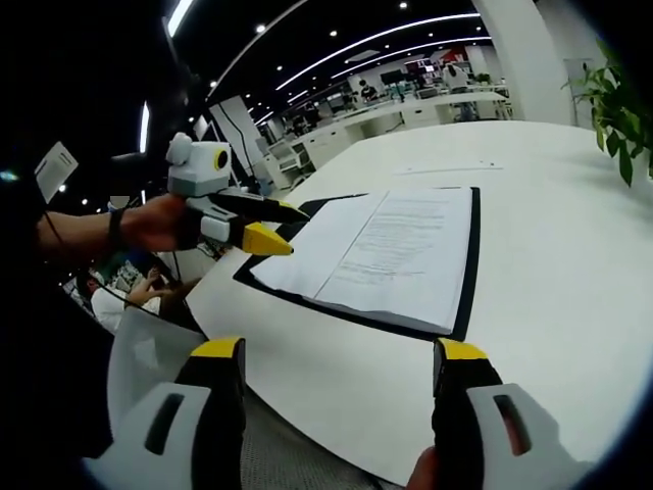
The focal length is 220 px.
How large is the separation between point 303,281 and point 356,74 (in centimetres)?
631.5

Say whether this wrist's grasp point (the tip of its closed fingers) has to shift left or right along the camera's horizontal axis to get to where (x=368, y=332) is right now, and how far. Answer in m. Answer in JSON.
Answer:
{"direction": "right", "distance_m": 0.036}

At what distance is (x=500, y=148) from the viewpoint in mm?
438

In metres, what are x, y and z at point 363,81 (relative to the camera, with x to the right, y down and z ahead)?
(0.768, -4.403, 4.348)

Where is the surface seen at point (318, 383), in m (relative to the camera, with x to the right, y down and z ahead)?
(-0.017, 0.147, 0.204)

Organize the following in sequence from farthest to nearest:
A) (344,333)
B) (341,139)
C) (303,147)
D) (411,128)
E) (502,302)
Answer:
1. (303,147)
2. (341,139)
3. (411,128)
4. (344,333)
5. (502,302)

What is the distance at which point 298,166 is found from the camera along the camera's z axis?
10.403 feet

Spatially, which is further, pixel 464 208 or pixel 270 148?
pixel 270 148

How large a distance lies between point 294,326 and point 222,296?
245 mm

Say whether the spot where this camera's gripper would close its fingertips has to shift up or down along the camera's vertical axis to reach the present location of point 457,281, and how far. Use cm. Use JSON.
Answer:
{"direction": "up", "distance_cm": 2.5}

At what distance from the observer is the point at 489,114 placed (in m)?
3.006

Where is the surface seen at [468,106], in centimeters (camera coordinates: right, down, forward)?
(271.9, -288.8, 300.9)

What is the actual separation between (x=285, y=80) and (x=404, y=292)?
6.062m

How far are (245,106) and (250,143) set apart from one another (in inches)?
42.26

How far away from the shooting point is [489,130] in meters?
0.585

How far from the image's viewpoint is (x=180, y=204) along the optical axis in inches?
7.92

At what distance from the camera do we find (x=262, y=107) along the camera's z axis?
4.451 m

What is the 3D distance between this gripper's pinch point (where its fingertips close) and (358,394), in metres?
0.100

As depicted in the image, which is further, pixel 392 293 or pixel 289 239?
pixel 289 239

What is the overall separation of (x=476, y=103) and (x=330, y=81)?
3.731 metres

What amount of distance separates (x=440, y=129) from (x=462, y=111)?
3.924m

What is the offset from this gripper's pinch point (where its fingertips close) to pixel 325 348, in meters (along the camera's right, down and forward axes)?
(-0.014, 0.056, 0.113)

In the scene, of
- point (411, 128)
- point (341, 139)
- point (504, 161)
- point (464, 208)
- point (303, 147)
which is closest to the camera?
point (464, 208)

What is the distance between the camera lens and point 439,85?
306.9 centimetres

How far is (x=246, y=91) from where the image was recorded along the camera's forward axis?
3918 millimetres

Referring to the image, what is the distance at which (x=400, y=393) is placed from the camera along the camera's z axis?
16.2cm

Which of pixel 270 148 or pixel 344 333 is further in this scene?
pixel 270 148
